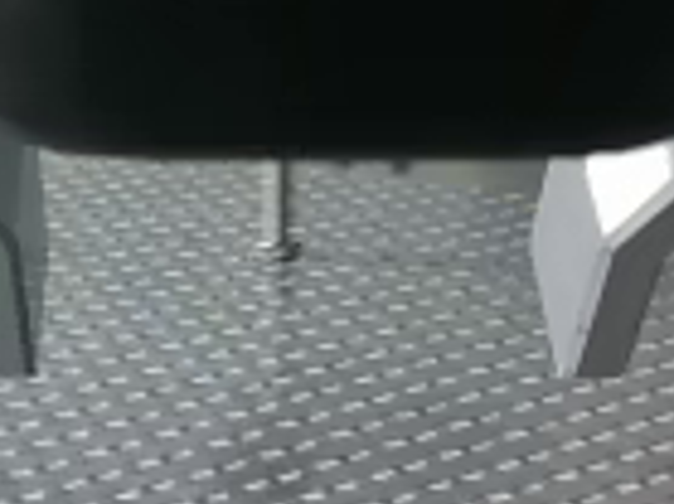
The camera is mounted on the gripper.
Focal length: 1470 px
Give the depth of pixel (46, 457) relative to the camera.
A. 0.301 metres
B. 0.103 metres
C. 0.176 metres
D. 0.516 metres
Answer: D
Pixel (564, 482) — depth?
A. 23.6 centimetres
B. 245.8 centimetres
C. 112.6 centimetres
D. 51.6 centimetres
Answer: D
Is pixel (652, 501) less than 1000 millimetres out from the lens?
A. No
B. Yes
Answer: B
